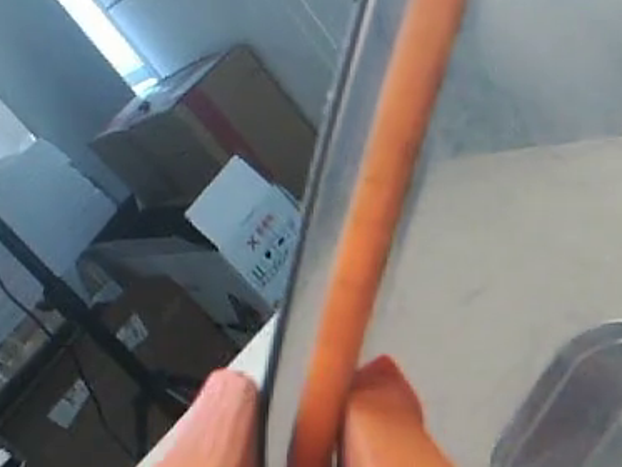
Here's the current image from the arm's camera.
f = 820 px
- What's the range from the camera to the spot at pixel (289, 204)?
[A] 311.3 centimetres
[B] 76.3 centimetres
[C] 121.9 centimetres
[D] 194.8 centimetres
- D
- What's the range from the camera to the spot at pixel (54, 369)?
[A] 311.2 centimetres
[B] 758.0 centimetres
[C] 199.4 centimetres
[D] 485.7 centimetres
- C
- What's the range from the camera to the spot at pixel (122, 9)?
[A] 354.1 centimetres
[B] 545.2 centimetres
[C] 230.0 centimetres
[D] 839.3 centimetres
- C
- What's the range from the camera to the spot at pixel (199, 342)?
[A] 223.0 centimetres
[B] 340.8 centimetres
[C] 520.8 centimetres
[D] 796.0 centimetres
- A
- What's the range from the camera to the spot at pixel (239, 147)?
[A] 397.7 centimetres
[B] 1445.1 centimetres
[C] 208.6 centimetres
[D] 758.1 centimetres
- C
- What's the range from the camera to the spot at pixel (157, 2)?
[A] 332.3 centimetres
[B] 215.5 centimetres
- B
